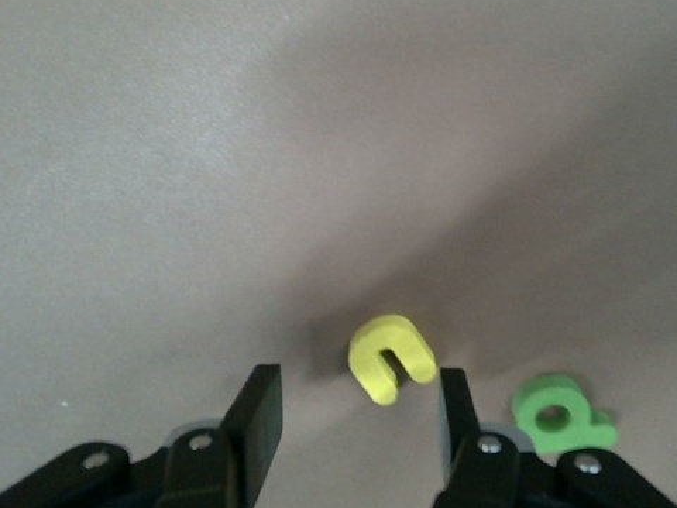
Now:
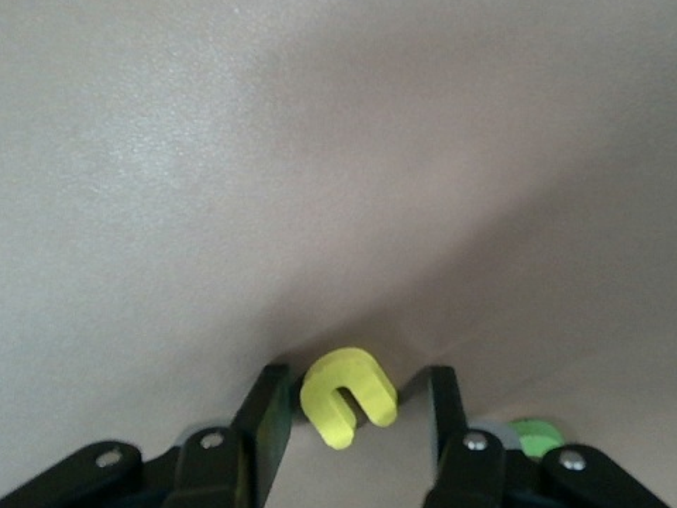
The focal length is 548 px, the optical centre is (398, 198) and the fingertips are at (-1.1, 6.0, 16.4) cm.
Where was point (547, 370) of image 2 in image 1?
[565, 328]
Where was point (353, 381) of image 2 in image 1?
[396, 344]
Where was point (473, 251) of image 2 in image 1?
[489, 220]
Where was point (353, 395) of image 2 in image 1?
[396, 356]
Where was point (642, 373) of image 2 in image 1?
[652, 326]
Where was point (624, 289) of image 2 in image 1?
[630, 251]
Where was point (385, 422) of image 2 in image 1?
[426, 380]
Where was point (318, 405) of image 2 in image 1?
[365, 366]
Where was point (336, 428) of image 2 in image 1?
[381, 386]
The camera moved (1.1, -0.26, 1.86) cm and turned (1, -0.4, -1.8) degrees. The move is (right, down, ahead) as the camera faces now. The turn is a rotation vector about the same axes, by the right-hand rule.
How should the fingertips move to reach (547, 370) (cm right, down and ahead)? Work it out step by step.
Same point in image 1: (565, 328)
Lens distortion: small
Without the rotation = (565, 328) rotated by (-1, 0.4, 1.8) degrees = (566, 344)
Disparity in y = 344 - 370 = -26 px
Pixels from centre = 344 - 198 = 146 px
Depth = (focal length * move down - pixels from centre * move ahead) / disparity = (548 * (-0.26) - 146 * 1.86) / (-26) = (-142.48 - 271.56) / (-26) = -414.04 / (-26) = 15.9 cm
Right of the camera = (x - centre x) * depth / focal length = (547 - 398) * 15.9 / 548 = 4.3 cm
Down from the camera = (y - centre y) * depth / focal length = (370 - 198) * 15.9 / 548 = 5.0 cm
From the fingertips = (right, down, depth) - fingertips = (4.3, 5.0, 15.9) - (-1.1, 6.0, 16.4) = (5.4, -1.0, -0.5) cm
Between the fingers? no
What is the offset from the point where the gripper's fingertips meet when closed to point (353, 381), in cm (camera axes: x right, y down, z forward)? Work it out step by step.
Same point in image 1: (396, 344)
Lens distortion: small
Without the rotation = (396, 344) rotated by (-1, 0.4, 1.8) degrees = (395, 354)
Disparity in x = 395 - 353 = 42 px
Pixels from centre = 395 - 398 = -3 px
Depth = (focal length * move right - pixels from centre * move ahead) / disparity = (548 * 1.1 - (-3) * 1.86) / 42 = (602.8 - (-5.58)) / 42 = 608.38 / 42 = 14.5 cm
Right of the camera = (x - centre x) * depth / focal length = (353 - 398) * 14.5 / 548 = -1.2 cm
Down from the camera = (y - centre y) * depth / focal length = (381 - 198) * 14.5 / 548 = 4.8 cm
From the fingertips = (right, down, depth) - fingertips = (-1.2, 4.8, 14.5) - (-1.1, 6.0, 16.4) = (-0.1, -1.2, -1.9) cm
Between the fingers? maybe
